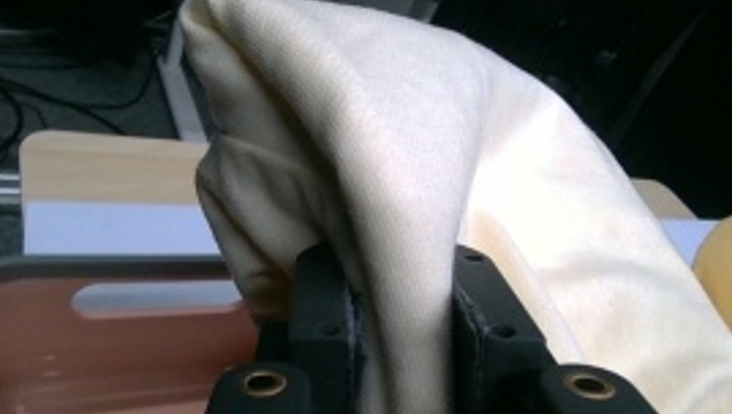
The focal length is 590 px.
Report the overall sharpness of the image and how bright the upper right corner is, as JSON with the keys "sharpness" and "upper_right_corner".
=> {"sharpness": "slightly soft", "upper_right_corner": "very dark"}
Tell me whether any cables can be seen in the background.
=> Yes, at the upper left.
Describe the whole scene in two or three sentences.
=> A black gripper at the bottom of the view has a bunched, cream-coloured fabric item between its jaws. Behind it are a light wood-coloured surface with a white area and, on the left, a pinkish-orange container with a slot-shaped opening. The background is dark, with some cables at the upper left.
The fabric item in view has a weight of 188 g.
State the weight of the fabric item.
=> The fabric item weighs 188 g.
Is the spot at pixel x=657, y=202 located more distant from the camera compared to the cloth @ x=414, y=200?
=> yes
